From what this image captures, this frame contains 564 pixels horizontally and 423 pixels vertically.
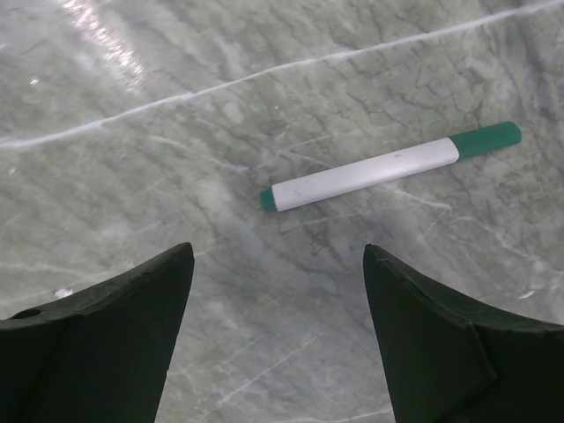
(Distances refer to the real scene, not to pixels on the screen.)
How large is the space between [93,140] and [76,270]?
0.071m

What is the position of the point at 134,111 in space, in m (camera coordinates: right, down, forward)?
(-0.068, -0.043, 0.151)

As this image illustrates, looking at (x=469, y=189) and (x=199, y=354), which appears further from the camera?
(x=199, y=354)

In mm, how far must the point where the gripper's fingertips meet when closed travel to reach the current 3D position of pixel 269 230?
30

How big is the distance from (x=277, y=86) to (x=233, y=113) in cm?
2.2

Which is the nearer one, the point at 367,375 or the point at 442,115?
the point at 442,115

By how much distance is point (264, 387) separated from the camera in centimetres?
22.1

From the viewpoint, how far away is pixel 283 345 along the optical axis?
0.208m

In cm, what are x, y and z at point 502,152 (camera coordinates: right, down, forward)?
(10.6, -2.8, 16.9)

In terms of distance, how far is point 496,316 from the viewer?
0.074 meters

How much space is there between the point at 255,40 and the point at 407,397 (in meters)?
0.139

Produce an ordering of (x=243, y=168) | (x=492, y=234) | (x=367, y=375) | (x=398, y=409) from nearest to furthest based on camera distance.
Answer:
(x=398, y=409)
(x=243, y=168)
(x=492, y=234)
(x=367, y=375)

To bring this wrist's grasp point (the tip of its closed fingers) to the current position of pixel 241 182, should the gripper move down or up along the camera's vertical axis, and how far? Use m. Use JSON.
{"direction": "up", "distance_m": 0.031}

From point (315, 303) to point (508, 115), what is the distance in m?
0.137

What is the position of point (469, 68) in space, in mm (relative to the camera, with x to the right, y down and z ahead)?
(80, -63, 153)

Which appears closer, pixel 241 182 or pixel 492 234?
pixel 241 182

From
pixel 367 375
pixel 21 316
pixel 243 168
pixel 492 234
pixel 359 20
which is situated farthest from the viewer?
pixel 367 375

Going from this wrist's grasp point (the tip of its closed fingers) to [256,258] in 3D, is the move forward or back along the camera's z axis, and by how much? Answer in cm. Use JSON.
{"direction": "forward", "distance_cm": 3.4}

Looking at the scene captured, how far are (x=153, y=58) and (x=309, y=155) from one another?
3.10 inches

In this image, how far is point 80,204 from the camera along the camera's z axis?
0.166 m

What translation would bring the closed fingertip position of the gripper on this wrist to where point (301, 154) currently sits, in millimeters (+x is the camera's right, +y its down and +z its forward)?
(12, -44, 14)

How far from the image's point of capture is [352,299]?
0.198m

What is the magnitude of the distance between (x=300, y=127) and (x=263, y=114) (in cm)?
1.8

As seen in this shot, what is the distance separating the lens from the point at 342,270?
19.0cm

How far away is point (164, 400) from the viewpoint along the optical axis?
22.0 centimetres

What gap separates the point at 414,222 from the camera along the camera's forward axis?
18.1 cm

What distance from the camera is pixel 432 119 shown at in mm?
161
